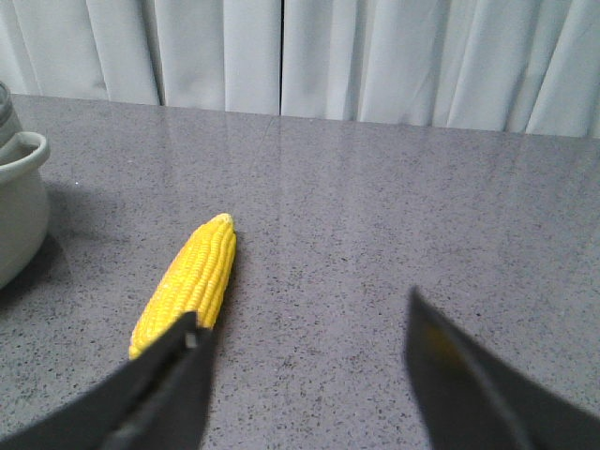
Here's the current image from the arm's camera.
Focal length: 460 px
Can you tell me the distance from the gripper's fingers to the corn at x=192, y=285?
0.240 m.

